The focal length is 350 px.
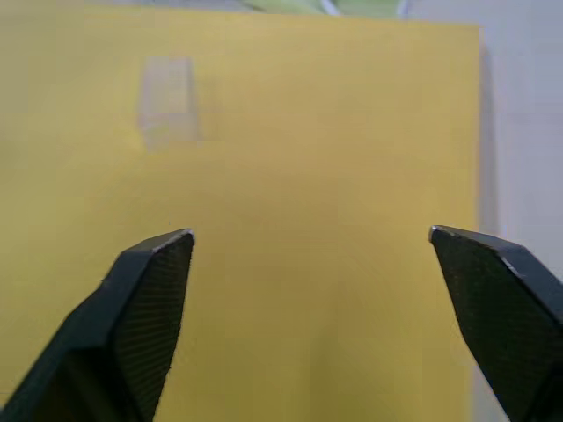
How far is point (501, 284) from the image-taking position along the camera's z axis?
69 mm

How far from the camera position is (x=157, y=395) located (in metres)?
0.070

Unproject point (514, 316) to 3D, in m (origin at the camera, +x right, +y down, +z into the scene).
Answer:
(0.044, 0.021, 0.065)

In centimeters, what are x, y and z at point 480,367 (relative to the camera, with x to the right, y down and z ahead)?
(4.4, 3.6, 7.7)

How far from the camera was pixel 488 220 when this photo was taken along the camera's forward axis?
0.553 feet

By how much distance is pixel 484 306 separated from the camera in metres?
0.075

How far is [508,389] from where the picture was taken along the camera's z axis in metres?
0.068

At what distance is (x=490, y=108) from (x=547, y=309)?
214 millimetres

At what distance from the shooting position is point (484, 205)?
0.577 feet

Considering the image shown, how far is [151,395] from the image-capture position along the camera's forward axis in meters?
0.067

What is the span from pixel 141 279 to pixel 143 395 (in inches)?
0.85

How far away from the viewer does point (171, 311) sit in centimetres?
8.1

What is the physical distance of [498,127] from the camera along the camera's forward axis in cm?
21.9

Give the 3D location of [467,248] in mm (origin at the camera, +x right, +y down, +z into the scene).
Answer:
(44, 10, 82)

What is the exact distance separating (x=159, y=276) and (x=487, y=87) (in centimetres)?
26.5
